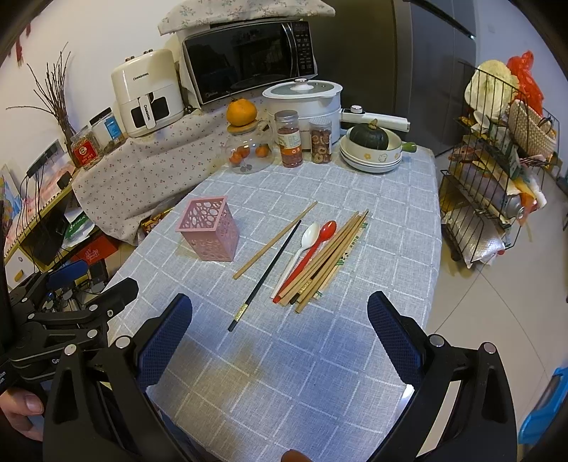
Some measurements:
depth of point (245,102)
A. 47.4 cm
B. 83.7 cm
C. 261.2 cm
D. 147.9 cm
A. 47.4 cm
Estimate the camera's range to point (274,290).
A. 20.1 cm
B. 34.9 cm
B. 34.9 cm
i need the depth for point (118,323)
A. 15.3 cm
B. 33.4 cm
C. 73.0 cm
B. 33.4 cm
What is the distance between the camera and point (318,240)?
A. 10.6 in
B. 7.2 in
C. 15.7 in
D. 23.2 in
C. 15.7 in
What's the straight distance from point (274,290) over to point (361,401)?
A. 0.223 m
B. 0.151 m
A. 0.223 m
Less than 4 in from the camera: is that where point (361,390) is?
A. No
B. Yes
A. No
